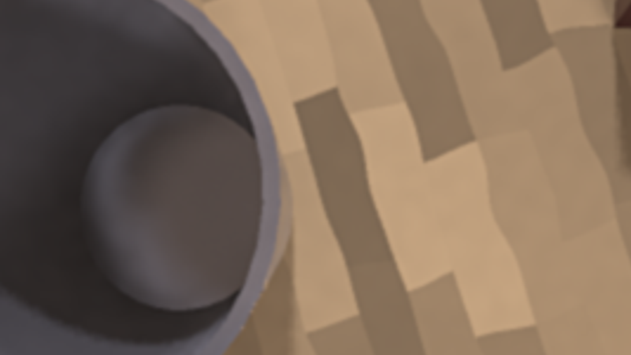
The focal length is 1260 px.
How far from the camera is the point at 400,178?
323 mm

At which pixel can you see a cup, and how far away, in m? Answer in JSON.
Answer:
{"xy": [50, 197], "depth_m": 0.310}

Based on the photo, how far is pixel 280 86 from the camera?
12.90 inches

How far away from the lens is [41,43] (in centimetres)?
25.6

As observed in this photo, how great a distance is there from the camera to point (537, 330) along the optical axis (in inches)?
12.52

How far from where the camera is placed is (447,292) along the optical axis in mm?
321
